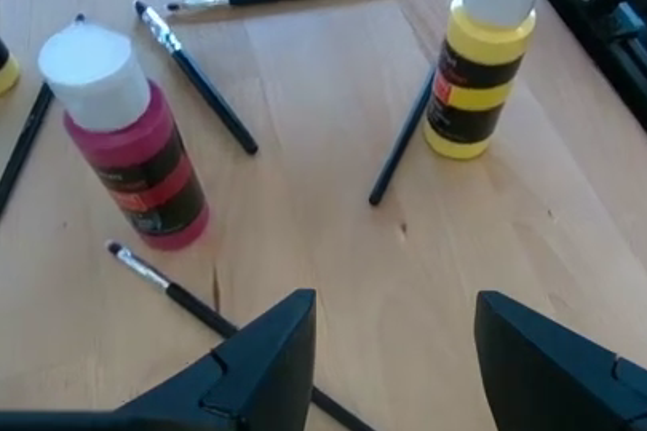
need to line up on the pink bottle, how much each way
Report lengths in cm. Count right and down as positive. (-8.2, -2.9)
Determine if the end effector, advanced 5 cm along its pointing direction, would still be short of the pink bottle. Yes
